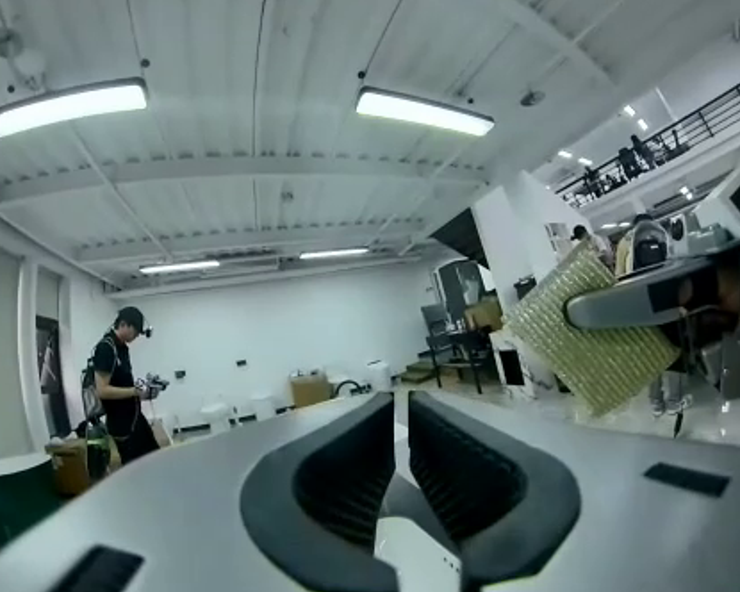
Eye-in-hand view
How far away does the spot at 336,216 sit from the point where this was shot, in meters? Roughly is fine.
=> 3.95 meters
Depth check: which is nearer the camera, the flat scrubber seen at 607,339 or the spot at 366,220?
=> the flat scrubber seen at 607,339
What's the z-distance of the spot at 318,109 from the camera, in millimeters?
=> 1823 millimeters
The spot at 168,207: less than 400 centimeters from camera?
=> yes
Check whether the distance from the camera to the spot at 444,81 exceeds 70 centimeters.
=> yes
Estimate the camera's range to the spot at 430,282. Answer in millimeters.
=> 6340 millimeters
